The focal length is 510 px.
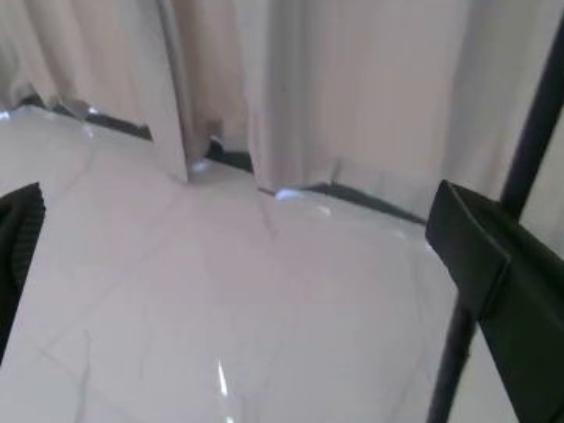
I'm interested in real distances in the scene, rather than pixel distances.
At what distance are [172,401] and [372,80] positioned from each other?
936 mm

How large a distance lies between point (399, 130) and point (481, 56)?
0.293 metres

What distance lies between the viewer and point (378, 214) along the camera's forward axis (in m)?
1.551

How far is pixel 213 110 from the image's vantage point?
1.684m

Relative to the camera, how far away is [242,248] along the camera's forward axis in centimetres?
147.2

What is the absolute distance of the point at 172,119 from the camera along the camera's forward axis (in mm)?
1573

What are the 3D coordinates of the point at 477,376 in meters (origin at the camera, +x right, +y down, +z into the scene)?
(0.409, 0.355, 1.152)

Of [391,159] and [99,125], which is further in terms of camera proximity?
[99,125]

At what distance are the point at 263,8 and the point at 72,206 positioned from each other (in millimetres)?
918

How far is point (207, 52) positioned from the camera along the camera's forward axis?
5.025ft

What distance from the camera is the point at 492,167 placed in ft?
4.391

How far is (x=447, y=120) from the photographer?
4.214 ft

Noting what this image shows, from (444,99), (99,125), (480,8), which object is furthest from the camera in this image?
(99,125)

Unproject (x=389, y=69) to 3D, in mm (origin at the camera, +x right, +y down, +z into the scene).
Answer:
(260, -352, 1311)

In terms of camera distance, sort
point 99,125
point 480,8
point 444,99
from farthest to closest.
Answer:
point 99,125 > point 444,99 > point 480,8

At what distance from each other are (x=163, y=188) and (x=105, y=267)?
1.259ft

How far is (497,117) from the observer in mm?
1266

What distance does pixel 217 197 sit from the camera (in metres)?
1.646

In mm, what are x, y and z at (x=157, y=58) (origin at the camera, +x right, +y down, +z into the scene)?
(-370, -454, 1456)

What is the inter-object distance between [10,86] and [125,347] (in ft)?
5.294

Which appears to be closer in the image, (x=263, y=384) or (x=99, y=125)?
(x=263, y=384)

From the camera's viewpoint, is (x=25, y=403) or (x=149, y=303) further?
(x=149, y=303)

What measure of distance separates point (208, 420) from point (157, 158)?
3.416 feet
